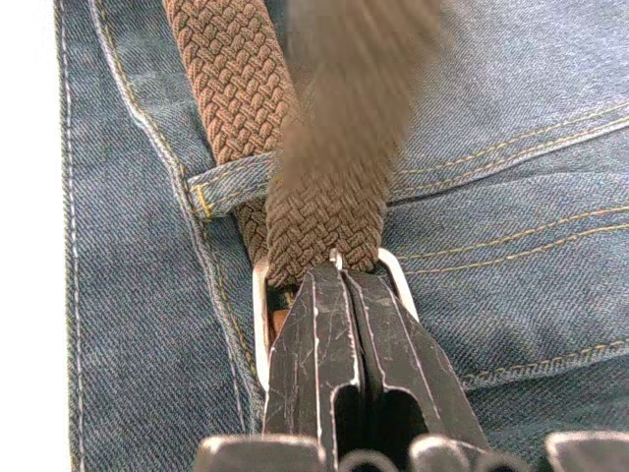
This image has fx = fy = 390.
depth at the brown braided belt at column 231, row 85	4 in
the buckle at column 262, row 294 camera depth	4 in
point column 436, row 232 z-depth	4 in
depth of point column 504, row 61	6 in
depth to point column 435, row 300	4 in
